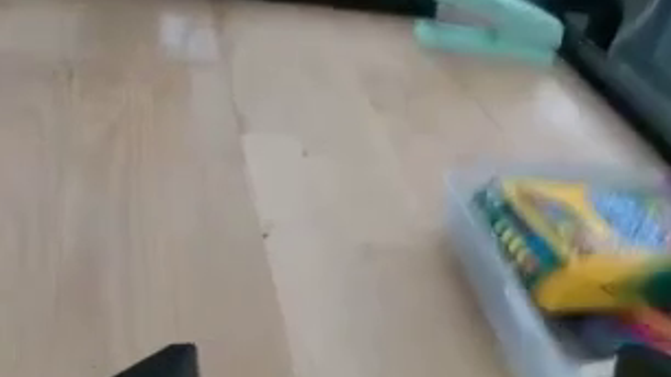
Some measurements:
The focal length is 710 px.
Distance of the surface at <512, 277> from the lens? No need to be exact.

Estimated at 31 centimeters.

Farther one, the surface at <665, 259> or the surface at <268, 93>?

The surface at <268, 93>.

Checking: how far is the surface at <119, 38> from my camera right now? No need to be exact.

The depth is 48 centimeters.

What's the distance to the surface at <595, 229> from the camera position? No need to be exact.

Approximately 33 centimeters.

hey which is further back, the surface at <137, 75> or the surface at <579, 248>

The surface at <137, 75> is farther.

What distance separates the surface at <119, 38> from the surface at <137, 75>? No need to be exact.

About 5 centimeters, straight-line.

